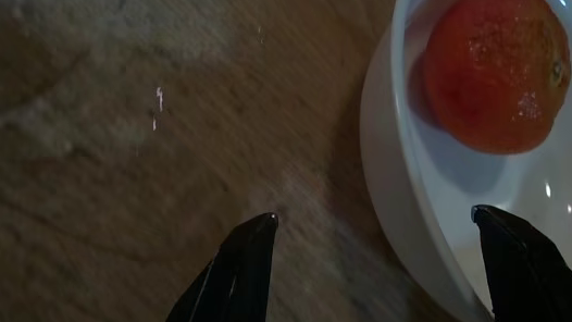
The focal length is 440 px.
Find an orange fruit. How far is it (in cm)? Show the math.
Pixel: (497, 65)
Edge pixels: (431, 35), (563, 101)
Size in the image = sqrt((563 - 431)^2 + (101 - 35)^2) = 148 px
Actual size: about 5.3 cm
Depth = focal length * actual size / size in the image = 440 * 5.3 / 148 = 15.8 cm
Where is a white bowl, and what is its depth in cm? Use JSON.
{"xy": [422, 248], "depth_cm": 11.1}
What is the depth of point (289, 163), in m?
0.134
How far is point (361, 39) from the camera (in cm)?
16.8
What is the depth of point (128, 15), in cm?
11.6
